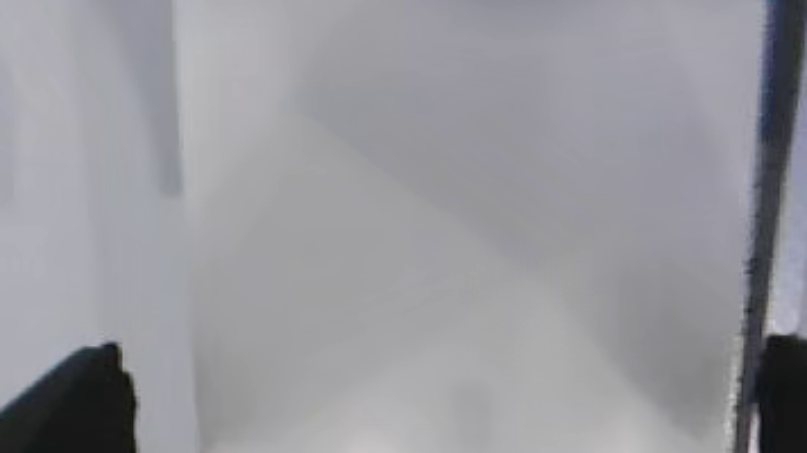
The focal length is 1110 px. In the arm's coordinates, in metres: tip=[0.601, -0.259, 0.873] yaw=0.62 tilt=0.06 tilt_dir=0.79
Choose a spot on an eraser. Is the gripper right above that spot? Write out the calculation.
Eraser: at (472, 87)
Going straight down, the gripper lands at: (440, 394)
Error right in the image ~ 0.003 m
Error up in the image ~ 0.035 m
Image right, in the arm's axes = (cos(yaw), sin(yaw)) = (cos(0.62), sin(0.62)) = (0.814, 0.581)
Image up, in the arm's axes = (-sin(yaw), cos(yaw)) = (-0.581, 0.814)
Move = error right * image right + error up * image up = 0.003 * (0.814, 0.581) + 0.035 * (-0.581, 0.814) = (-0.018, 0.030) m
Target = tip + move = (0.601, -0.259) + (-0.018, 0.030) = (0.583, -0.229) m
Length of the move = sqrt((-0.018)**2 + 0.030**2) = 0.035 m
Lined up (within 0.02 m)? 0.035 >= 0.02, so no
